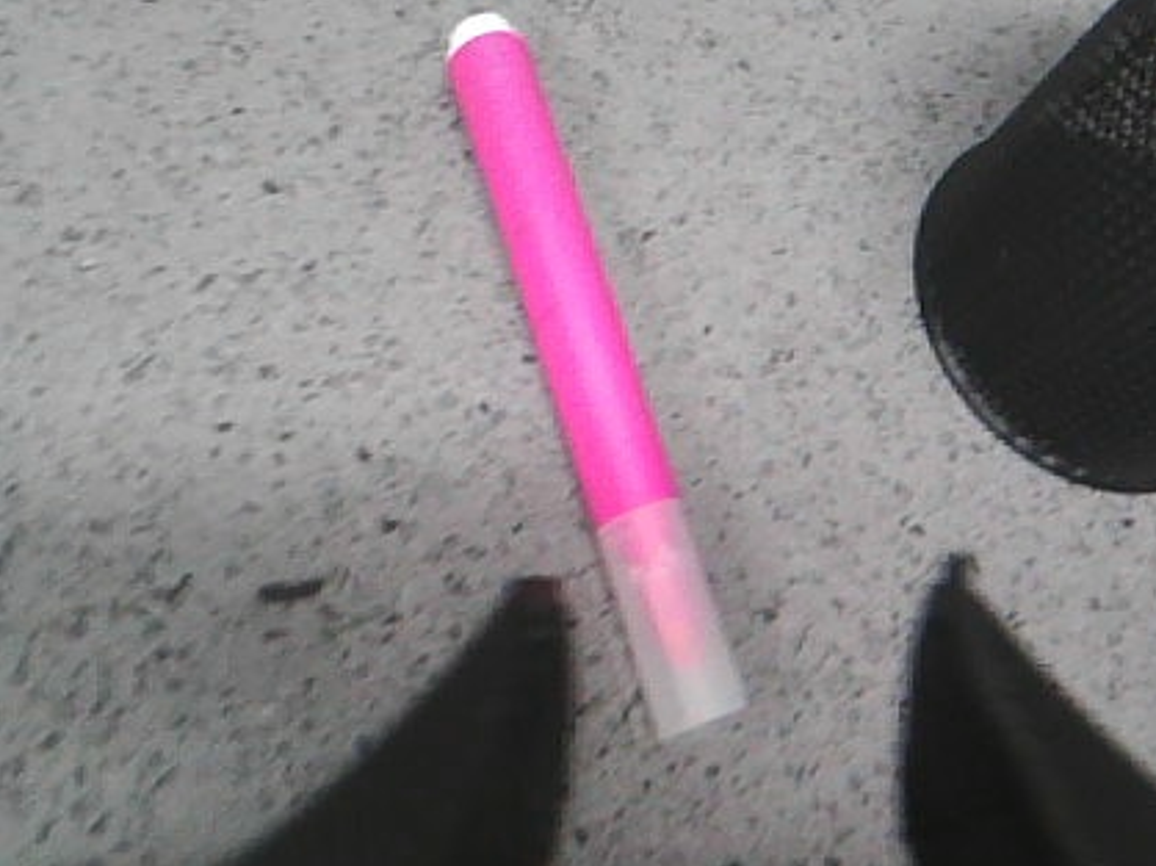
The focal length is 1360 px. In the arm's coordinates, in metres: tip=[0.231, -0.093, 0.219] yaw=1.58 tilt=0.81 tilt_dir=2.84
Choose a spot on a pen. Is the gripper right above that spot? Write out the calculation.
Pen: at (573, 358)
Where the gripper would land: (506, 767)
Gap right in the picture ≈ 0.004 m
Gap up in the picture ≈ 0.064 m
Picture right, in the arm's axes = (cos(yaw), sin(yaw)) = (cos(1.58), sin(1.58)) = (-0.009, 1.000)
Picture up, in the arm's axes = (-sin(yaw), cos(yaw)) = (-1.000, -0.009)
Move = gap right × picture right + gap up × picture up = 0.004 × (-0.009, 1.000) + 0.064 × (-1.000, -0.009) = (-0.064, 0.003) m
Target = tip + move = (0.231, -0.093) + (-0.064, 0.003) = (0.167, -0.090) m
Distance to move = √((-0.064)² + 0.003²) = 0.064 m
Lined up (within 0.02 m)? 0.064 ≥ 0.02, so no
